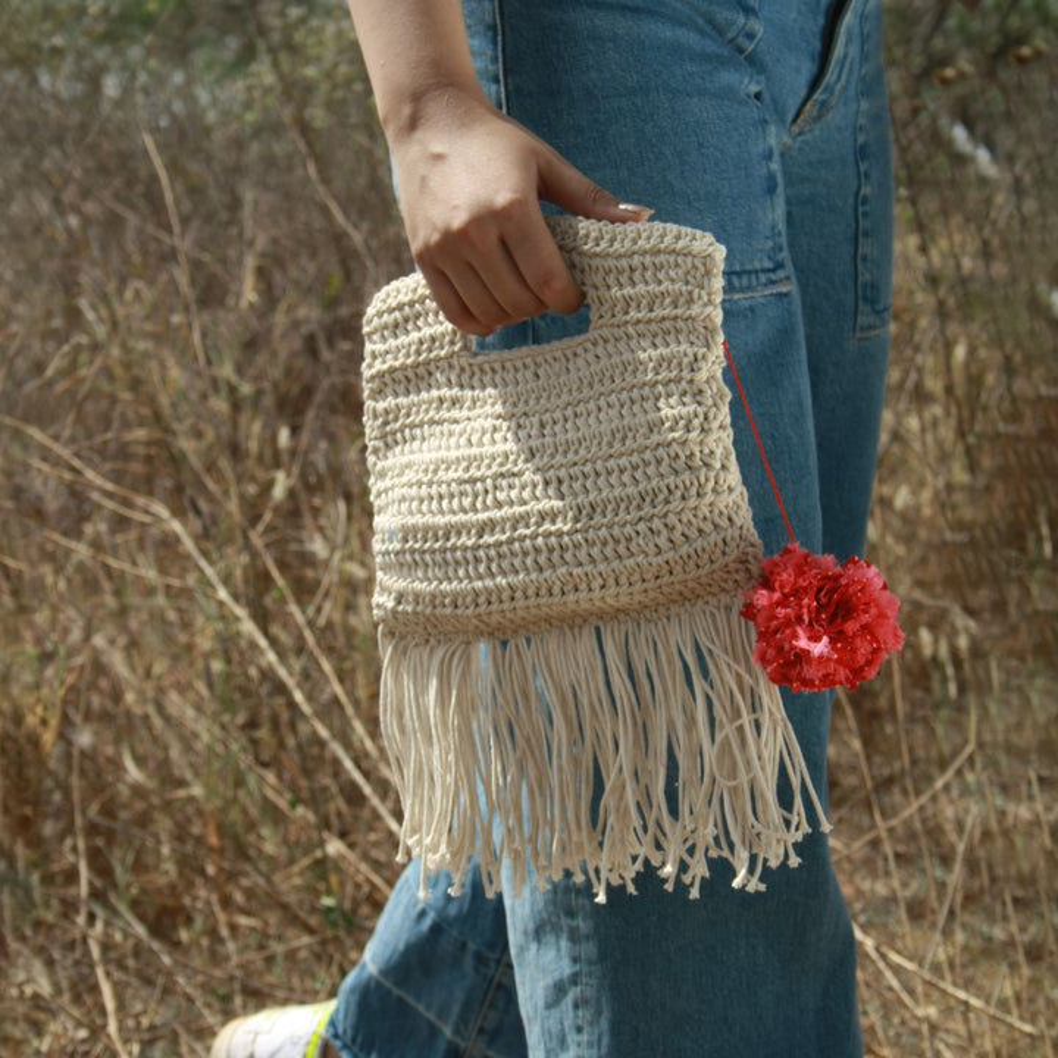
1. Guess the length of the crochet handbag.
35.5 cm.
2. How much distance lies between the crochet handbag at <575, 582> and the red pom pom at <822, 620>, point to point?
13.4 cm.
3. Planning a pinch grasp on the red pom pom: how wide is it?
8.1 cm.
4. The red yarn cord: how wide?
0.3 cm.
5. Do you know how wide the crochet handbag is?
20.3 cm.
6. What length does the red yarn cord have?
11.3 cm.
